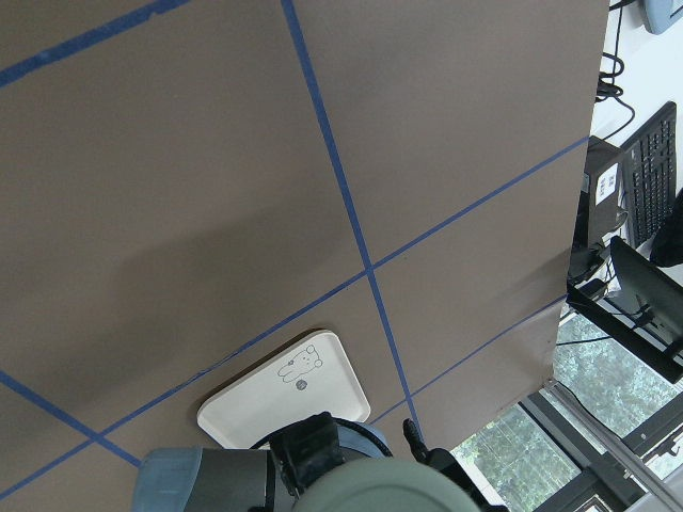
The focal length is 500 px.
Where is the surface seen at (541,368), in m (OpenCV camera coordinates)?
(0.497, 0.275, 1.230)

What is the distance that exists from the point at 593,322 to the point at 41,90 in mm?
1145

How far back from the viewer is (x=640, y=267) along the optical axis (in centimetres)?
89.4

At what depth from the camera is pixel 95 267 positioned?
467 mm

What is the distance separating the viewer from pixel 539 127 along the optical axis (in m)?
0.670

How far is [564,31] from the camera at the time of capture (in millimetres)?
587

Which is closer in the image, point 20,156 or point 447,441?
point 20,156

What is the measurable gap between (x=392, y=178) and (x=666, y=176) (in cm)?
91.1

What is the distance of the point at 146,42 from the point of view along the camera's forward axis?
0.377 metres

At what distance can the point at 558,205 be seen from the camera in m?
0.812

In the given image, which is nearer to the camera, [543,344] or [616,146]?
[616,146]

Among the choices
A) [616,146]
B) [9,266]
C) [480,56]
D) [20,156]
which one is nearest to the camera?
[20,156]

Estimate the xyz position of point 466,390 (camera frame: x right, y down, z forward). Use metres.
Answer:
(0.273, 0.290, 1.081)

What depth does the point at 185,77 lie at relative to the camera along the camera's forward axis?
1.332 feet

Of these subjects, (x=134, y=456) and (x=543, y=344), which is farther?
(x=543, y=344)

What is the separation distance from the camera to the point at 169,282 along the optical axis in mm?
519

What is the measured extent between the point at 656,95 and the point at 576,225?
0.285 meters

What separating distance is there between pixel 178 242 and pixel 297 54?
21.4cm

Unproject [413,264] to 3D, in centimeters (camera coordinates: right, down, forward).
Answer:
(10.3, 0.9, 71.1)

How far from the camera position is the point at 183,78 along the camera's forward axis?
1.331 feet

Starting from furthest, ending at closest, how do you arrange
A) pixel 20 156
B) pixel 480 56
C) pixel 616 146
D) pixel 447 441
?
pixel 447 441 > pixel 616 146 > pixel 480 56 > pixel 20 156

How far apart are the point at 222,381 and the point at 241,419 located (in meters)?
0.103

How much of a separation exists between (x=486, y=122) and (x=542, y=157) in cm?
15.2
